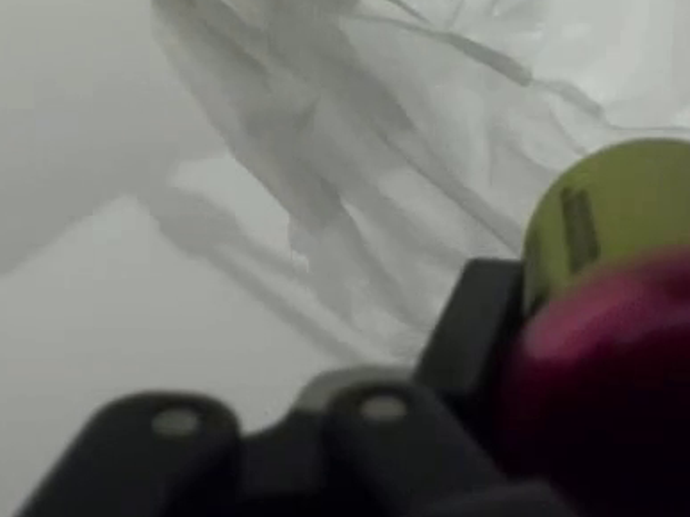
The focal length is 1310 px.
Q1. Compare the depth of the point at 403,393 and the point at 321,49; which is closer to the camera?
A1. the point at 403,393

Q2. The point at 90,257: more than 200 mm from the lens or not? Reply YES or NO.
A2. YES

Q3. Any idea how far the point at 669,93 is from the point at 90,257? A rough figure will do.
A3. 213 mm

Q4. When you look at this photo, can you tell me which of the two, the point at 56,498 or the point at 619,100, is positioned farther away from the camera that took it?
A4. the point at 619,100

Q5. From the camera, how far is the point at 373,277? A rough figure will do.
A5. 349 mm

